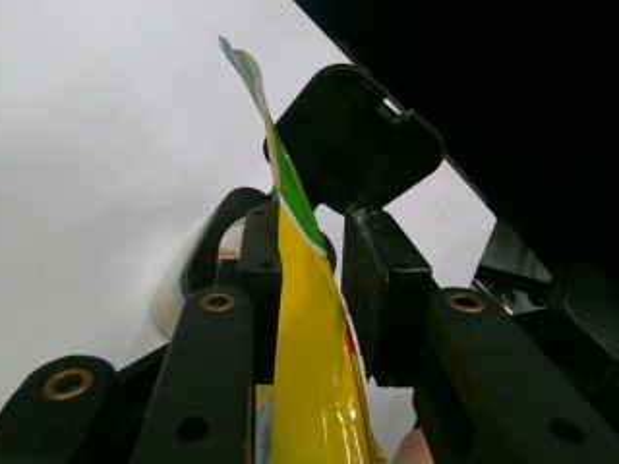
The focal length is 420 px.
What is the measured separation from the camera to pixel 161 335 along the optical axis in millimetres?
253

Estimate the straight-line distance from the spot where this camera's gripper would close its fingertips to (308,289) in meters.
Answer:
0.03

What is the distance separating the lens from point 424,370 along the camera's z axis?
0.08 metres

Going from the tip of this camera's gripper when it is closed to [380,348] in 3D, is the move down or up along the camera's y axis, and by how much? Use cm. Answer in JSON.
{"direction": "down", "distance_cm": 2.1}

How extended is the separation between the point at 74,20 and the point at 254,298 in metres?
0.32

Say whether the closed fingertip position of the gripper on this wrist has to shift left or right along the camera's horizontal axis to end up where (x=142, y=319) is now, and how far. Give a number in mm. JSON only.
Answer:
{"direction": "left", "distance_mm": 103}

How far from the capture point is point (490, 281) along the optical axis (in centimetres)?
144.6

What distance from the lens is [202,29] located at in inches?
14.04

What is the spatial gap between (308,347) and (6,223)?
230mm

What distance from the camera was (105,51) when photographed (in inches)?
11.77

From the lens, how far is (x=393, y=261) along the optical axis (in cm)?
8.3

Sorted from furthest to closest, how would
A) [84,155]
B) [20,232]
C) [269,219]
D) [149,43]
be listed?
1. [149,43]
2. [84,155]
3. [20,232]
4. [269,219]

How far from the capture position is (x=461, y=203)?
461mm

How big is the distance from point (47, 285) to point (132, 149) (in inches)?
4.26

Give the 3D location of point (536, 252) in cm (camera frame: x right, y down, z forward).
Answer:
(78.2, 7.0, 152.1)

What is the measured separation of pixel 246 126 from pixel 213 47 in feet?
0.26

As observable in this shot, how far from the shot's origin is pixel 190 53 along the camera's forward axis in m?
0.34

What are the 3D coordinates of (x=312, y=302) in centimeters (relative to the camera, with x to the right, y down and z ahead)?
(0.0, 1.4, 8.6)

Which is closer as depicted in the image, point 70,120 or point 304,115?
point 304,115

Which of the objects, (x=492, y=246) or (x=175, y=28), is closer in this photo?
(x=175, y=28)

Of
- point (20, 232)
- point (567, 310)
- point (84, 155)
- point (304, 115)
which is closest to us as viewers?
point (304, 115)

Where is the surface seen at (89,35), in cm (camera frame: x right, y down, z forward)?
(-16.3, -14.6, 29.7)

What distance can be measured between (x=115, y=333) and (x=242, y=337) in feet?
0.68

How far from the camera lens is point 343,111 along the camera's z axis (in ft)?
0.64

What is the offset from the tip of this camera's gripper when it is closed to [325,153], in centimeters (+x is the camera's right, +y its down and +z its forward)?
(0.8, -4.2, 10.3)

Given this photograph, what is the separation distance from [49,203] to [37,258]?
0.04 metres
